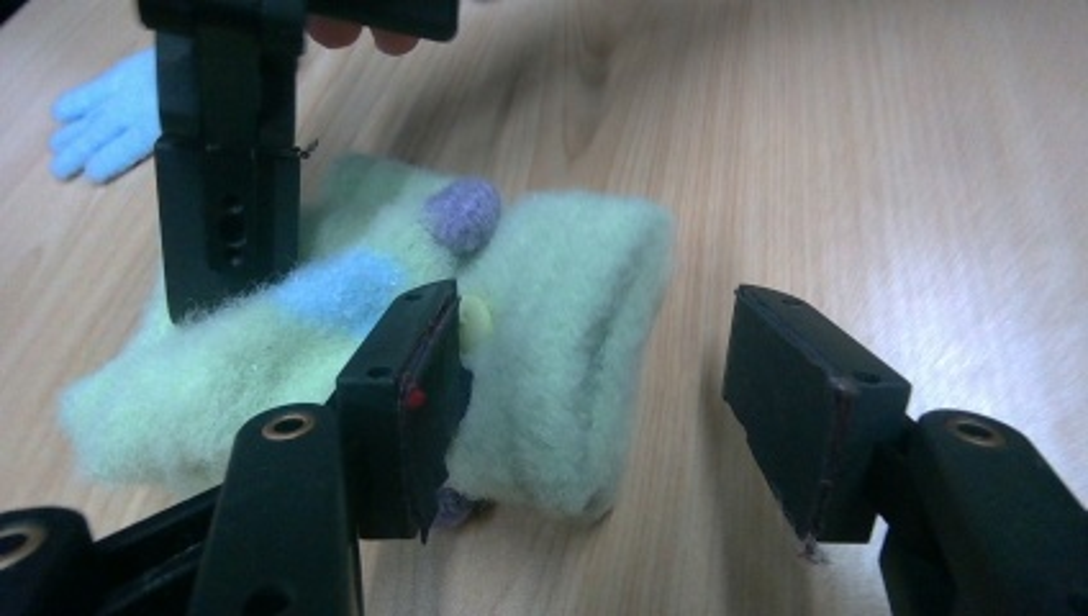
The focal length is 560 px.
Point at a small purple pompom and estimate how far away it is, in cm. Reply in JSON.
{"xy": [463, 211], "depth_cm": 10.8}
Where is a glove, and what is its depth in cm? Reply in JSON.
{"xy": [106, 111], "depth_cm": 25.2}
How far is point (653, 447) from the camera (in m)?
0.112
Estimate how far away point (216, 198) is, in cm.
9.1
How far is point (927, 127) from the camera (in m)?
0.132
